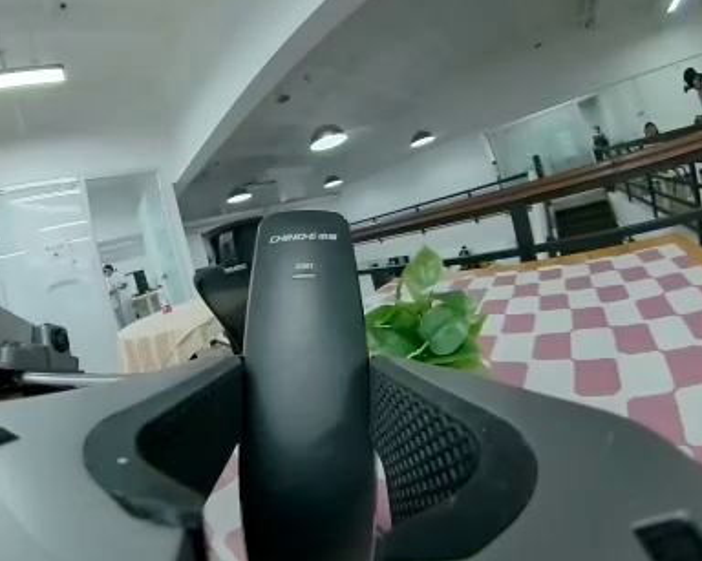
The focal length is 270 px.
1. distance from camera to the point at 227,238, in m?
0.878 m
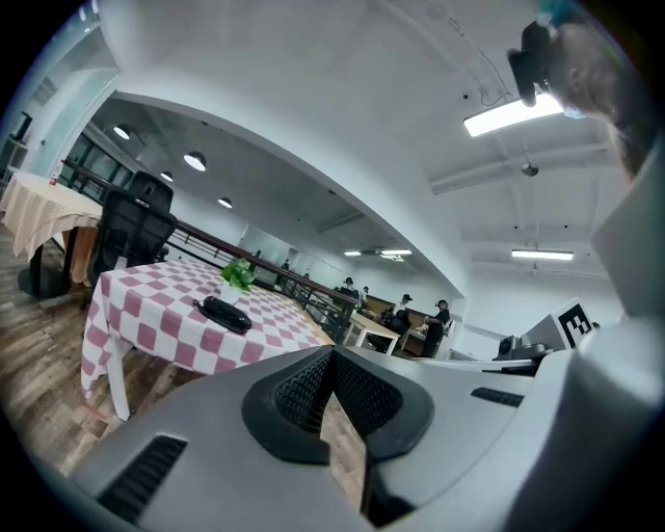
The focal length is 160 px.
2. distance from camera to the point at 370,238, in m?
5.207 m
